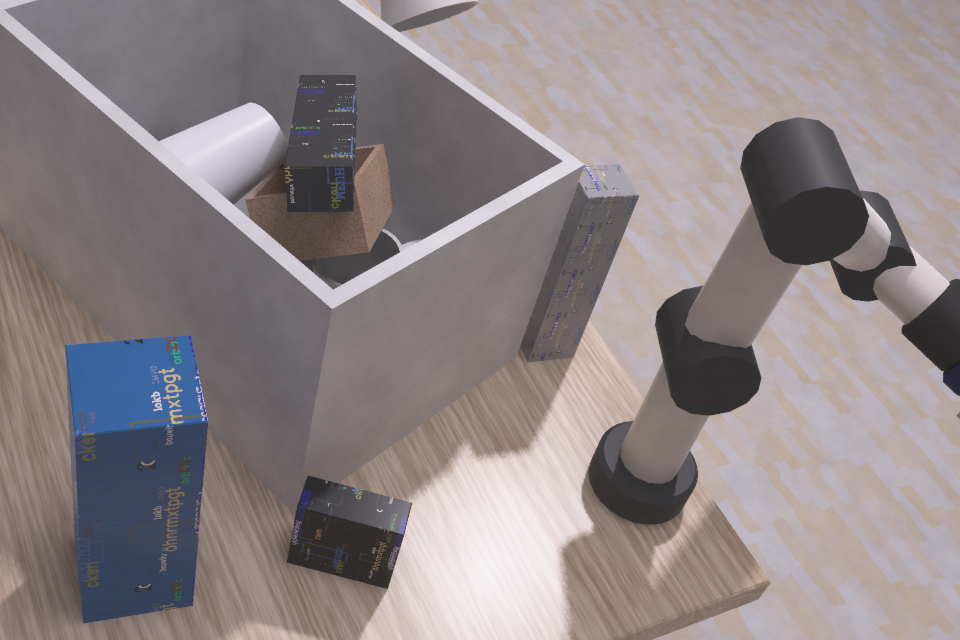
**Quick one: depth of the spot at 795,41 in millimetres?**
3296 mm.

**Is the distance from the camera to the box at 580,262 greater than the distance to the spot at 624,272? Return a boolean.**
False

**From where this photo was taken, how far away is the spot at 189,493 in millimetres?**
697 mm.

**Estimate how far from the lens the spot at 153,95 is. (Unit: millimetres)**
1023 mm.

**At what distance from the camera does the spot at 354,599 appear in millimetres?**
824 mm.

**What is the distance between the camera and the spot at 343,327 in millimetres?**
737 mm.

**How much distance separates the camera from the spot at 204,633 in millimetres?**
782 mm.

